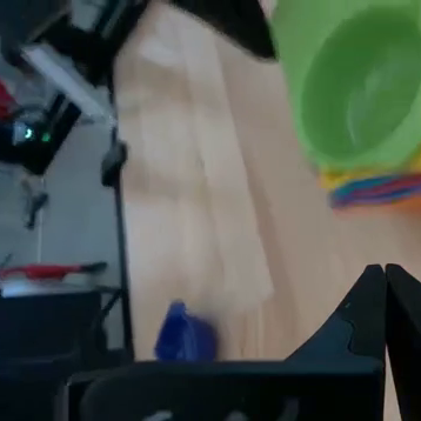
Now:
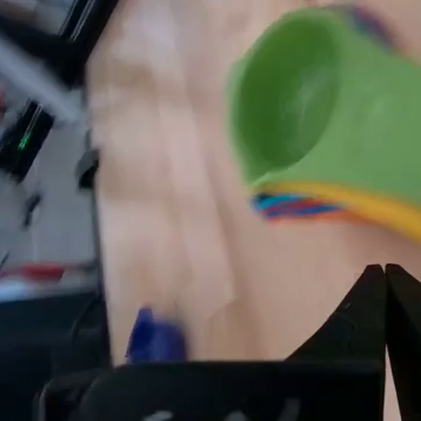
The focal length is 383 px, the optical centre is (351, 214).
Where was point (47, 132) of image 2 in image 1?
[71, 126]
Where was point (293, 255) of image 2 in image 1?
[338, 251]
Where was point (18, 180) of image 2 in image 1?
[37, 175]
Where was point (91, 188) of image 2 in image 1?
[116, 183]
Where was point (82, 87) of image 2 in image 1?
[110, 84]
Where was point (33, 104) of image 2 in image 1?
[59, 99]
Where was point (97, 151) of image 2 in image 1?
[124, 145]
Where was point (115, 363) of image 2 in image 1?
[138, 359]
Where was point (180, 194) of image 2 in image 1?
[214, 190]
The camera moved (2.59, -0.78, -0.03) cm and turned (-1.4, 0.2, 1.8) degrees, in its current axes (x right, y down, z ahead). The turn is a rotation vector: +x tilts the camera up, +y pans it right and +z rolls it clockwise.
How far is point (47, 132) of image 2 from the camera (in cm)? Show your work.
Match in image 1: (71, 126)
Lens distortion: too large to triangulate
Depth by eye ≈ 57.8 cm
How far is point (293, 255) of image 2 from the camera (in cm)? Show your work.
Match in image 1: (338, 251)
Lens distortion: small
Corrected for the turn = (338, 251) rotated by (1.4, -0.2, -1.8) degrees = (338, 242)
Disparity in x = 338 − 293 = 45 px
Pixels from centre = 338 − 351 = -13 px
Depth = (focal length × move right − pixels from centre × move ahead) ÷ disparity = (383 × 2.59 − (-13) × (-0.03)) ÷ 45 = (991.97 − 0.39) ÷ 45 = 991.58 ÷ 45 = 22.0 cm
